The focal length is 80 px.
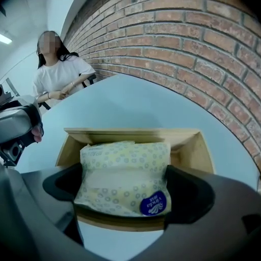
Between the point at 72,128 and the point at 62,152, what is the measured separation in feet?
0.15

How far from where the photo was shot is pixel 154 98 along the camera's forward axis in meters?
0.29

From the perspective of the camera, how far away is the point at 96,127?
0.22 m

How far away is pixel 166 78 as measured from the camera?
1.019ft

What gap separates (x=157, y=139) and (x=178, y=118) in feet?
0.52

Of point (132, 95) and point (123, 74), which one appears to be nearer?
point (132, 95)

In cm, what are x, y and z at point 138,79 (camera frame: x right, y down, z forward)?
(5.2, -30.7, 40.9)

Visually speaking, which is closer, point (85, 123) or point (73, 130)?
point (73, 130)

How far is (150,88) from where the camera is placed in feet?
1.11

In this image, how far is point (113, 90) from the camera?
0.34 metres

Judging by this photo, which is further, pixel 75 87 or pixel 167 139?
pixel 75 87

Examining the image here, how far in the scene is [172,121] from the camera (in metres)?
0.23

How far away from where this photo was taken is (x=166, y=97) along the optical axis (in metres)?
0.30

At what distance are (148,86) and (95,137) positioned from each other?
1.194ft

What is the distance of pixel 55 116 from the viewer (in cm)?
25.3

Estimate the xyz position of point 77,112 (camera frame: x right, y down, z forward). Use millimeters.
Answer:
(-205, -69, 256)

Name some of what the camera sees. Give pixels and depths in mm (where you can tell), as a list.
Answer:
- holder (130, 135): 119 mm
- tissue pack (123, 175)

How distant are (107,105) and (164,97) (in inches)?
9.43
